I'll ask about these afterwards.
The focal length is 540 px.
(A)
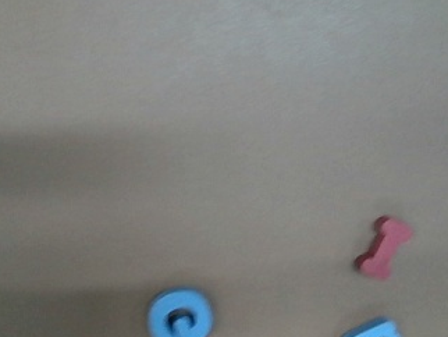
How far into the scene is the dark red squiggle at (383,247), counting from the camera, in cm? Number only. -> 28.2
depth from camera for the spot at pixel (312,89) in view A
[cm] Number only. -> 27.1
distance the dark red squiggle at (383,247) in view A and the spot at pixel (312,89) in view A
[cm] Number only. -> 9.0
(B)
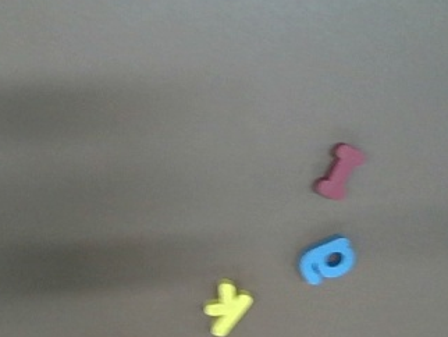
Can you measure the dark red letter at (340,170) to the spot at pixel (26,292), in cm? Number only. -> 20.2
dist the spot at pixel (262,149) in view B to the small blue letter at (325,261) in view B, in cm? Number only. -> 8.1
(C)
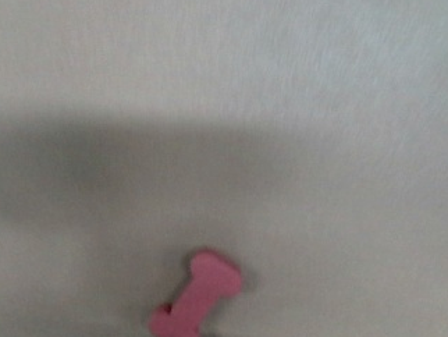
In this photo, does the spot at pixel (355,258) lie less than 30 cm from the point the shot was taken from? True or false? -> True.
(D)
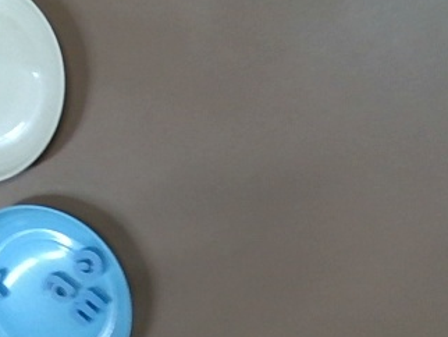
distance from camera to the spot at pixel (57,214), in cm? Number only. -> 50.5
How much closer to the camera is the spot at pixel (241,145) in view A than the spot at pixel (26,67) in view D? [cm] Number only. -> 23.9
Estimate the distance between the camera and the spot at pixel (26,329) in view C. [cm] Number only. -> 16.4
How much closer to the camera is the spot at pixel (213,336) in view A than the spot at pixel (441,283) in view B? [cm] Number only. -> 6.6
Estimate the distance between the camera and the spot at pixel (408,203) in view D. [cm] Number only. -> 47.7
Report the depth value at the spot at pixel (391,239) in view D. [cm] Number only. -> 48.3
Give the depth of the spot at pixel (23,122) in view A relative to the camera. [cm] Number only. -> 25.3
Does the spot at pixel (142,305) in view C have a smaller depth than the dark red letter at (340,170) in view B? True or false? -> True.
